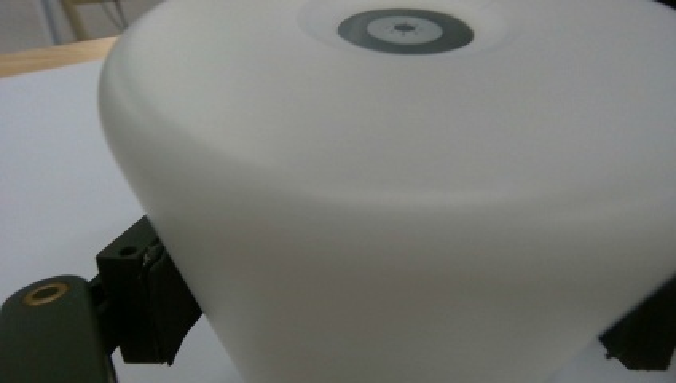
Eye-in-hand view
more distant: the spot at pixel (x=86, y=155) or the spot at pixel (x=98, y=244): The spot at pixel (x=86, y=155).
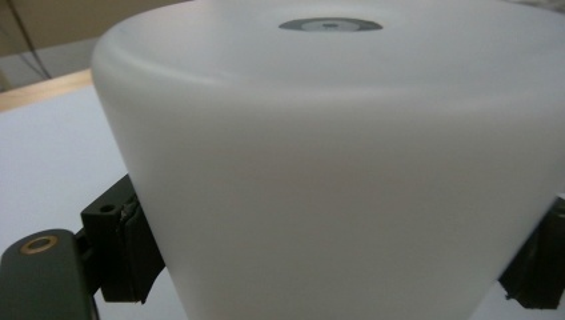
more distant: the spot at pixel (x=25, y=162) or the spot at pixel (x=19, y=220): The spot at pixel (x=25, y=162).
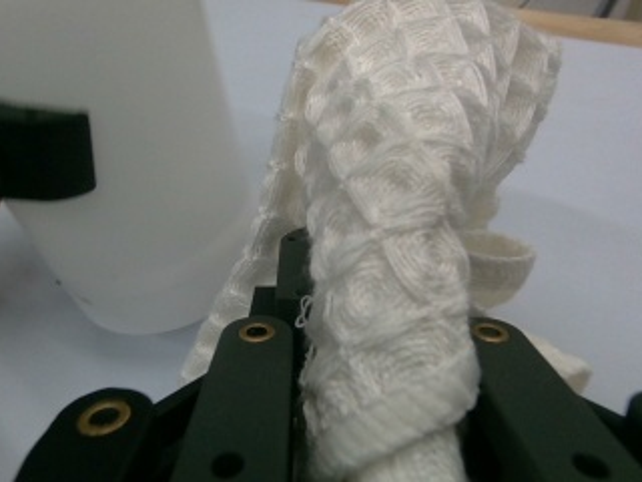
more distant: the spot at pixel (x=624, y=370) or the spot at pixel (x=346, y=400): The spot at pixel (x=624, y=370).
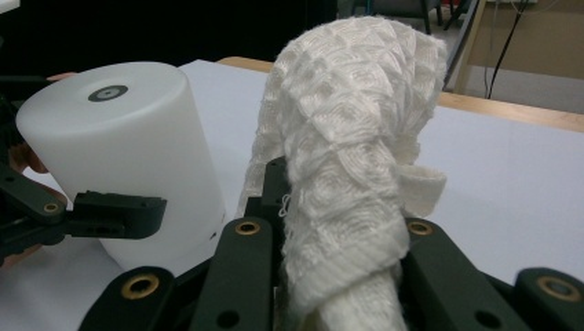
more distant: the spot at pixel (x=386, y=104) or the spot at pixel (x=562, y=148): The spot at pixel (x=562, y=148).
